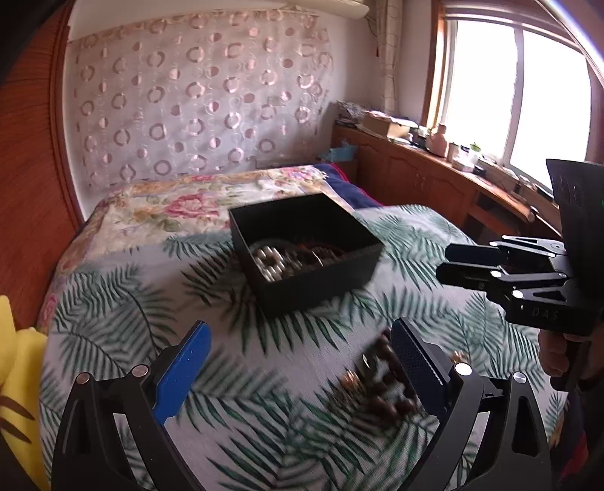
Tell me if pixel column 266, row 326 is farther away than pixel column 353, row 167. No.
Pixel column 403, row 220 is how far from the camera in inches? 15.4
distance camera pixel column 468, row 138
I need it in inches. 51.1
